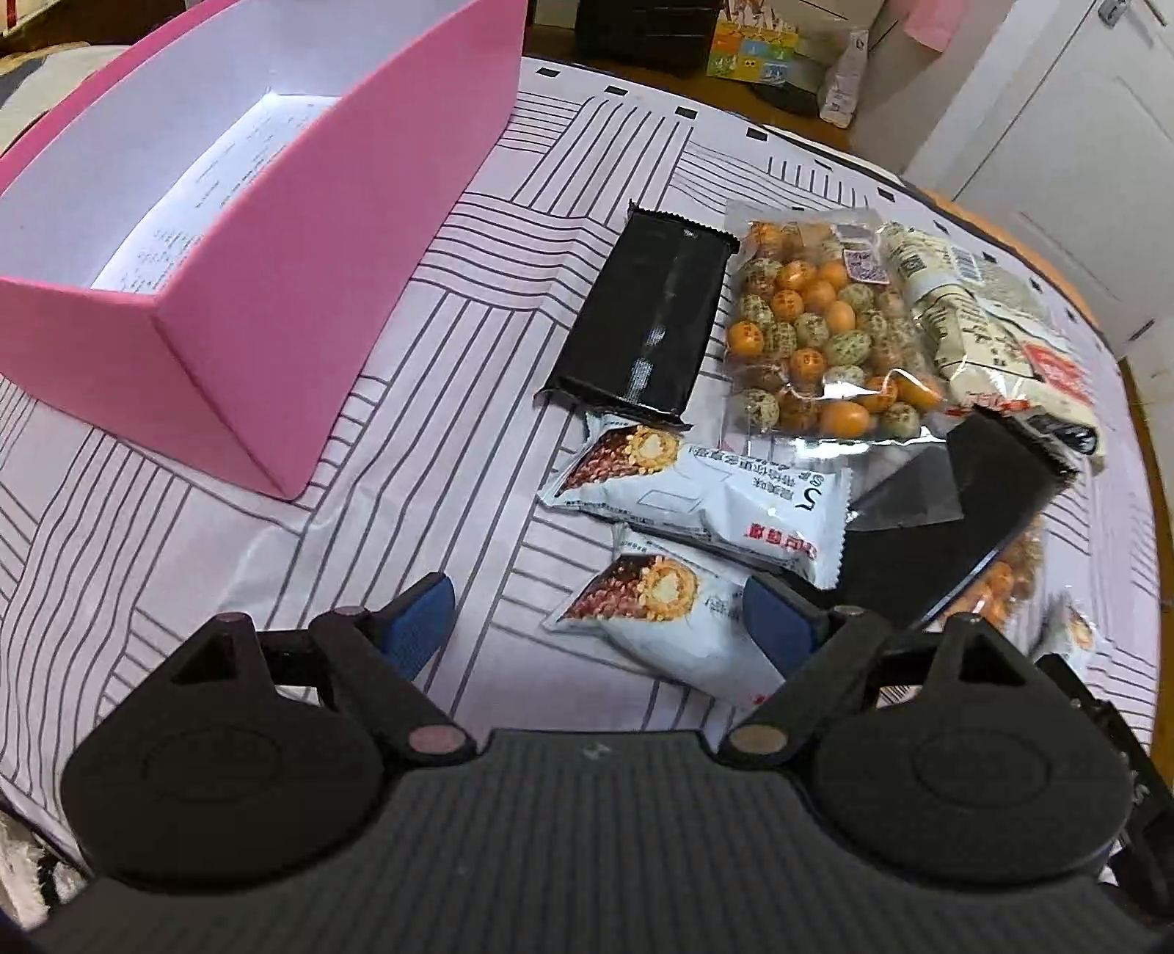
**Question:** Hey, can you tell me if the black packet at pixel <646, 316> is wider than 9 centimetres?
**Answer:** No.

**Question:** Toward which side of the frame must the cream bag at pixel <984, 323> be moved to get to the open-topped pink box at pixel <294, 257>? Say left or right.
**Answer:** left

**Question:** In the wrist camera image, does the open-topped pink box at pixel <294, 257> need to be moved right or left to be at the black packet at pixel <646, 316>?
**Answer:** right

**Question:** To get to the open-topped pink box at pixel <294, 257>, which way along the depth axis does the black packet at pixel <646, 316> move, closer to the camera or farther from it?
**Answer:** closer

